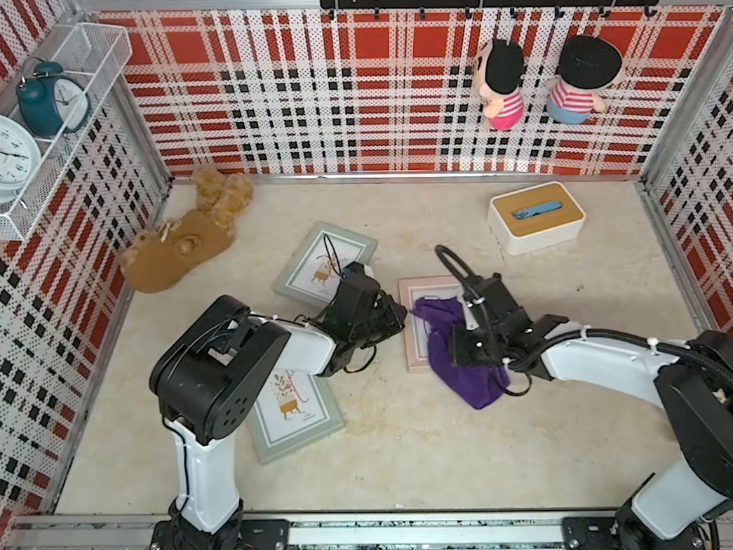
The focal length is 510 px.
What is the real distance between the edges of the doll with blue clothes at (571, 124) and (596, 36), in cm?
17.0
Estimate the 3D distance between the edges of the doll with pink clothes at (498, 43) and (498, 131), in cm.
16.7
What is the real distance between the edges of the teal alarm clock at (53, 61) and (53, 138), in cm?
11.7
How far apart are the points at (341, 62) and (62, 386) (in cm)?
78.8
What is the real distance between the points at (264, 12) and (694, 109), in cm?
89.3
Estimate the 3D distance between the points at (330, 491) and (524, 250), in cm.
59.5
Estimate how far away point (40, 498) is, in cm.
83.8
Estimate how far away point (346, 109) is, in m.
1.148
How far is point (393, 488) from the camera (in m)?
0.808
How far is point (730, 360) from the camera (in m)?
0.489
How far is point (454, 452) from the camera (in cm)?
84.8
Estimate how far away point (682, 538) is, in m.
0.752
